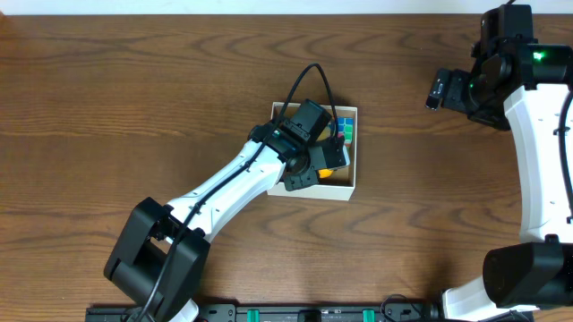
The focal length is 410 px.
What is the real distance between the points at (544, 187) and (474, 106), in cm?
22.3
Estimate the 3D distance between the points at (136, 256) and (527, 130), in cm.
45.9
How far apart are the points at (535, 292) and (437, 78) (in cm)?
36.7
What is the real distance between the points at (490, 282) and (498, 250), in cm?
4.5
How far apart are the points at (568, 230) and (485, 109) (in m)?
0.250
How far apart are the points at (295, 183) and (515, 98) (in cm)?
39.8
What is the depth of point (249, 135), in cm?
61.3
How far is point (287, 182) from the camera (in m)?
0.766
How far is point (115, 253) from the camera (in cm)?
45.8
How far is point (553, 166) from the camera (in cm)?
43.4
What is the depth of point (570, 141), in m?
0.442
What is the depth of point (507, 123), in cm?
66.7
